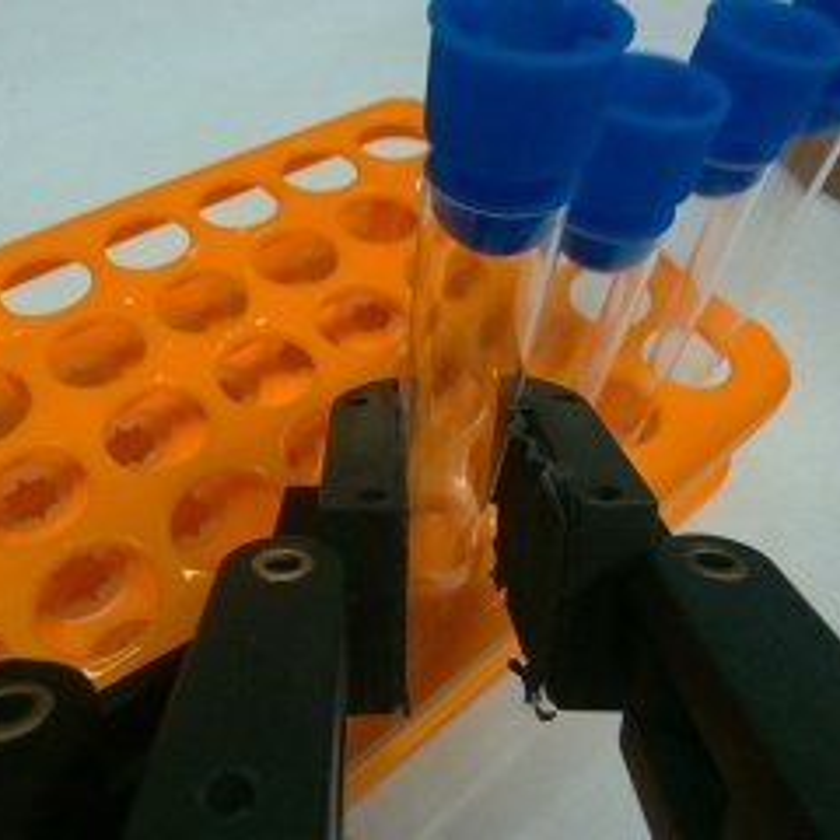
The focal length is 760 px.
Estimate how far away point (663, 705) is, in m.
0.07
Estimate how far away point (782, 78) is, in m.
0.09
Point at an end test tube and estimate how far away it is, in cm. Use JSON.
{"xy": [666, 103], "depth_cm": 6.8}
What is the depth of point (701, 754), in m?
0.07
